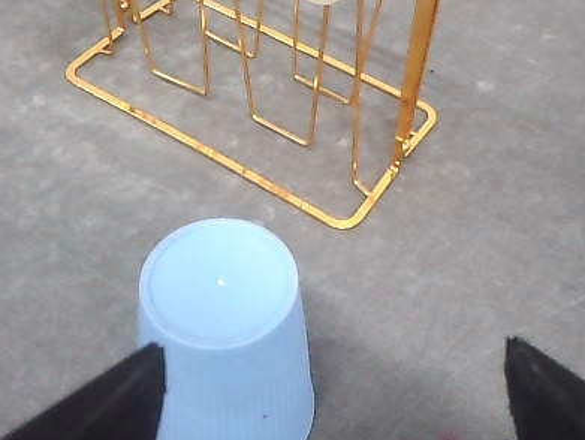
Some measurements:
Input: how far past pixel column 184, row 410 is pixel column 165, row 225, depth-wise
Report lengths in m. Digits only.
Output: 0.134
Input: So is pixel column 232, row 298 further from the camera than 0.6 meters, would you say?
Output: No.
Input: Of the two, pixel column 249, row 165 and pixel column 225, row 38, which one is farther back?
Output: pixel column 225, row 38
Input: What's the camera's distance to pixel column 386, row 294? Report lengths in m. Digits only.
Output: 0.370
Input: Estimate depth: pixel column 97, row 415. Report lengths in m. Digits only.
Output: 0.097
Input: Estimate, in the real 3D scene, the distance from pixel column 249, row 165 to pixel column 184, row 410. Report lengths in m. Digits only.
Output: 0.196
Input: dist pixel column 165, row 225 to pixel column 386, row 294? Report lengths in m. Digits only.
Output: 0.132
